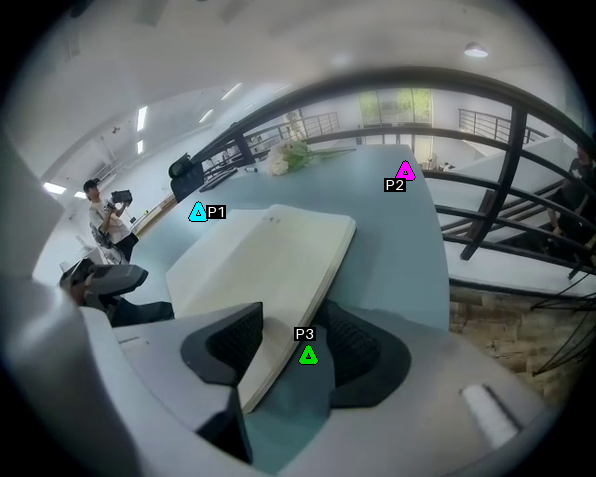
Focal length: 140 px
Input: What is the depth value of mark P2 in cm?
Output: 22.6 cm.
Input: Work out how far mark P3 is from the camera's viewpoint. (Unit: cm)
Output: 8.2 cm.
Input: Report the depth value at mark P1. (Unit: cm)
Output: 43.3 cm.
